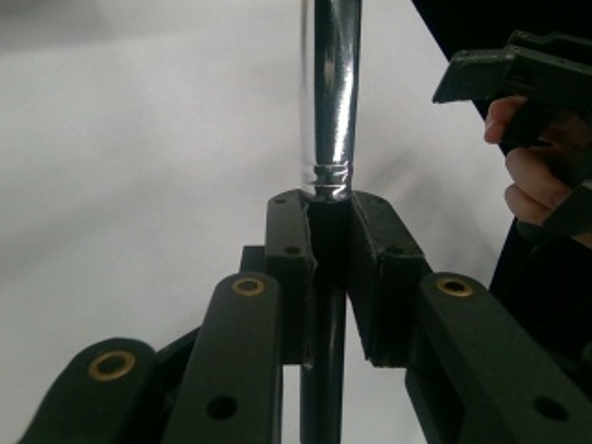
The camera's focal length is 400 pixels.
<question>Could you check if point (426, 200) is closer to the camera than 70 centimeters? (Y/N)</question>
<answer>Y.</answer>
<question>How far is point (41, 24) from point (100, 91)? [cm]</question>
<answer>Roughly 3.3 centimeters.</answer>
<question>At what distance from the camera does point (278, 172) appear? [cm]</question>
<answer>Roughly 22.1 centimeters.</answer>
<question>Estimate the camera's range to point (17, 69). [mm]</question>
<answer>Roughly 145 millimeters.</answer>
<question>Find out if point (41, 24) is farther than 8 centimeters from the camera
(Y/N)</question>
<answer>Y.</answer>
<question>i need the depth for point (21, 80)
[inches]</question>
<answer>Roughly 5.7 inches.</answer>
